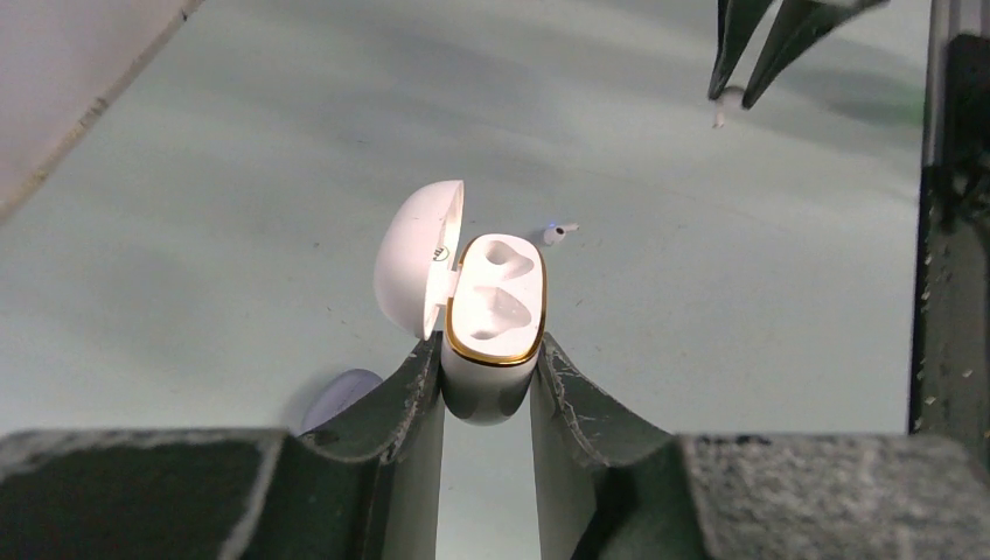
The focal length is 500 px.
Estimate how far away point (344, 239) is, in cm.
40.4
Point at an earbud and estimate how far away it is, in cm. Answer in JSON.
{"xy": [555, 232], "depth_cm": 39.6}
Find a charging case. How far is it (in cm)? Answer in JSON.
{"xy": [486, 291], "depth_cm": 12.3}
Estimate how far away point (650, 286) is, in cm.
38.9
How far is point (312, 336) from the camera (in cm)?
37.1
